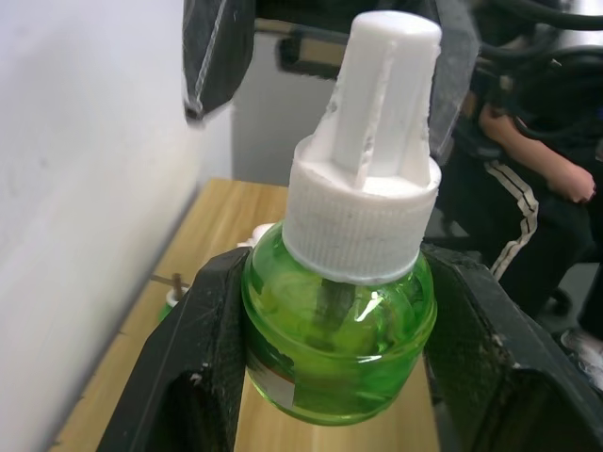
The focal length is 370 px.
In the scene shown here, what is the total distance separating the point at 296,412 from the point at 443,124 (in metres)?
0.07

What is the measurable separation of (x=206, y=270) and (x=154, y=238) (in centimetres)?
40.1

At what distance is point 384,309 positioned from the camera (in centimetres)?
6.6

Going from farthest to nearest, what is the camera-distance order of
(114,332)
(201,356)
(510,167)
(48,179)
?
(510,167)
(114,332)
(48,179)
(201,356)

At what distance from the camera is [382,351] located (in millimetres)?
67

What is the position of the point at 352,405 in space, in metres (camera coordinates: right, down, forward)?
(0.010, 0.035, 0.073)

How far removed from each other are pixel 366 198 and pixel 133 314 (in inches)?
14.12

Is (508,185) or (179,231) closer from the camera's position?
(179,231)

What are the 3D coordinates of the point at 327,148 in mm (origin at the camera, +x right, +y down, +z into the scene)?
(4, -12, 60)

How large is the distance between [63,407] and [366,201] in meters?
0.36

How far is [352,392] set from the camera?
70 millimetres

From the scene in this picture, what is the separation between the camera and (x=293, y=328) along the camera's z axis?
66mm

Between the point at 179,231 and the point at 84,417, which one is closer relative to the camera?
the point at 84,417

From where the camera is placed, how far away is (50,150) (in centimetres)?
26.4

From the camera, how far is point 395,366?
6.9 cm

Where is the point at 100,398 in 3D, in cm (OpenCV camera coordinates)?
(-15.7, 13.6, 28.9)

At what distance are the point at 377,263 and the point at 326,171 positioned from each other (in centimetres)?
1.7

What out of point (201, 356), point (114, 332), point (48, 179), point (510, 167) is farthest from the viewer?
point (510, 167)

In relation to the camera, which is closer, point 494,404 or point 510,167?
point 494,404

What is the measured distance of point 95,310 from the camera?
1.133ft

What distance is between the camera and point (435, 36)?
5.3cm

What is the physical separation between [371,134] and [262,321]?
38 mm

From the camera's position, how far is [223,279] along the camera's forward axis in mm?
72
